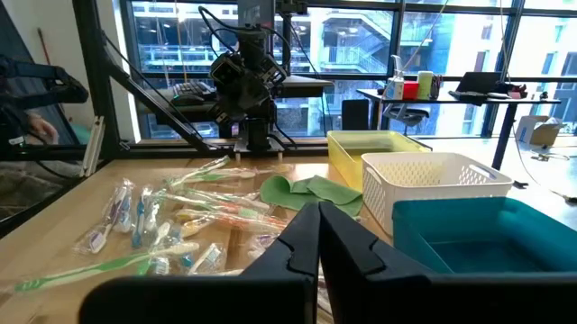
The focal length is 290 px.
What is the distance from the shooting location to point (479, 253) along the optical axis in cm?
38.7

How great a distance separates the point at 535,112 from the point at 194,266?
4652 millimetres

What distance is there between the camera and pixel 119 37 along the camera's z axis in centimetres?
299.6

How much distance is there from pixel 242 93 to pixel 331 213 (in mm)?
489

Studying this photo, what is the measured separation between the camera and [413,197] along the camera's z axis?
1.281 ft

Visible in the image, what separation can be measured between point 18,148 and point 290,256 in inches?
35.69

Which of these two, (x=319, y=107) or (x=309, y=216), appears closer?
(x=309, y=216)

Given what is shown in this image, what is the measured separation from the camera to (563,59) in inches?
141.58

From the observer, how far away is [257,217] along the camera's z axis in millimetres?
451

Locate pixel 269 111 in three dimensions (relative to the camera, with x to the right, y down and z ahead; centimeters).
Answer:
(-6.1, -12.5, 71.3)

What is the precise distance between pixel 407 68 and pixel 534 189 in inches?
72.57

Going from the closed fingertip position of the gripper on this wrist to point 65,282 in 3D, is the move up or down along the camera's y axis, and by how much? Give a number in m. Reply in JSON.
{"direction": "down", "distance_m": 0.109}

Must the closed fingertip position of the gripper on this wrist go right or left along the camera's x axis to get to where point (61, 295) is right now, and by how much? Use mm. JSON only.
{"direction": "left", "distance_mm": 255}

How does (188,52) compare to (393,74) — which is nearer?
(188,52)

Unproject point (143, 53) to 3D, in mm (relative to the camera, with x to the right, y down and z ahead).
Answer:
(-1686, -1221, 3251)

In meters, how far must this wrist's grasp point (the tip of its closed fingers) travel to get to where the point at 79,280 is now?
0.338

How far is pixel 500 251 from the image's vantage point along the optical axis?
15.40 inches

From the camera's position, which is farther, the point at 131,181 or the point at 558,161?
the point at 558,161

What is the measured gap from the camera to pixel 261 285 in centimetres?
3.5

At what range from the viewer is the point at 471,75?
250.0cm

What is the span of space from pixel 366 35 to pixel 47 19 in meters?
3.146

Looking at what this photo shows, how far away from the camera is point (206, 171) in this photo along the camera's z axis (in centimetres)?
62.7

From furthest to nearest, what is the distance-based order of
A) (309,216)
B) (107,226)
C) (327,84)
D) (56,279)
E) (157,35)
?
(157,35)
(327,84)
(107,226)
(56,279)
(309,216)

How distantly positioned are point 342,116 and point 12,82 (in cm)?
269.2

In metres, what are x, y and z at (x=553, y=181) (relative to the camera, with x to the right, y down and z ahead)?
(2.425, 0.179, 2.715)

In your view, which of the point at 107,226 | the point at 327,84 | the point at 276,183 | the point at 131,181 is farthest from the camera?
the point at 327,84

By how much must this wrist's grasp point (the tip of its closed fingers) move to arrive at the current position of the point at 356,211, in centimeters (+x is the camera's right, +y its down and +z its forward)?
(9.4, 6.3, 38.1)
